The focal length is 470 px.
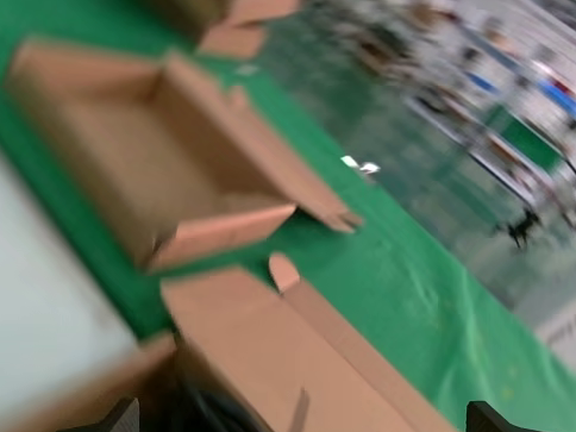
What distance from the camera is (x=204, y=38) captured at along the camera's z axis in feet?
2.584

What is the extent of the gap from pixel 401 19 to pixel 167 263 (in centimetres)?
482.7

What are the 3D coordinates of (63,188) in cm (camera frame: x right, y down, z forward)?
(-18.8, -2.3, 38.9)

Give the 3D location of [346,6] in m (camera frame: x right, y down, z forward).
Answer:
(0.605, -2.152, 4.790)

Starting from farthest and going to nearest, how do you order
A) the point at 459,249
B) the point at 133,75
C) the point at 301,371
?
the point at 459,249, the point at 133,75, the point at 301,371

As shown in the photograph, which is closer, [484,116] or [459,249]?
[459,249]

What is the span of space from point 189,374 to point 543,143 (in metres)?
4.565

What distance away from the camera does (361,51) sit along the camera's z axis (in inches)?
189.17

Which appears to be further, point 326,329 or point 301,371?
point 326,329

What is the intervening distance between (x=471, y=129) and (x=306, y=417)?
15.057ft

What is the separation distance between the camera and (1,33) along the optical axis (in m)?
0.514

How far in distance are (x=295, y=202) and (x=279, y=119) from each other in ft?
1.123

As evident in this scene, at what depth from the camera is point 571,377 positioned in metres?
0.687

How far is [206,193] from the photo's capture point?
0.510 m

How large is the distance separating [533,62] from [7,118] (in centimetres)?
474.2

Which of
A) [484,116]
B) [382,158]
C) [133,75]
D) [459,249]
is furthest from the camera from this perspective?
[484,116]

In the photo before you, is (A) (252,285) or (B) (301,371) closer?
(B) (301,371)

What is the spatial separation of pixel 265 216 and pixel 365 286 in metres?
0.181

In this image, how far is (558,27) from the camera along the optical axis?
4.342 metres

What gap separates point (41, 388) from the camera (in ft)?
0.884

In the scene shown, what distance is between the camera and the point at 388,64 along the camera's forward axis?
15.465 feet

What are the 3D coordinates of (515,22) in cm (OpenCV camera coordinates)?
(219.9, -187.3, 447.8)

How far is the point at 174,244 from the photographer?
35.3cm
